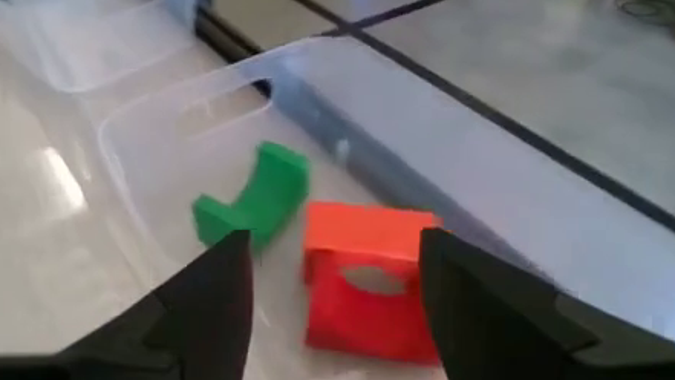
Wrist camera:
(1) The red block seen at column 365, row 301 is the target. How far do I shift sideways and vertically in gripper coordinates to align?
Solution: 2.3 cm right, 6.8 cm down.
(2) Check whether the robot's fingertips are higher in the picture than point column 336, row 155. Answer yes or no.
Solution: No.
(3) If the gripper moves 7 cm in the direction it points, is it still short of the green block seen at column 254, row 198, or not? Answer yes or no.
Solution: Yes.
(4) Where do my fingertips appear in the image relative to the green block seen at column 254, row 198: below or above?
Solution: Below.
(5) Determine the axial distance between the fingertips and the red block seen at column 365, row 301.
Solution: About 8.0 cm.
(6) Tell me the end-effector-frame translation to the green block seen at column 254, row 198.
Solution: 2.7 cm left, 4.8 cm down, 14.3 cm forward.
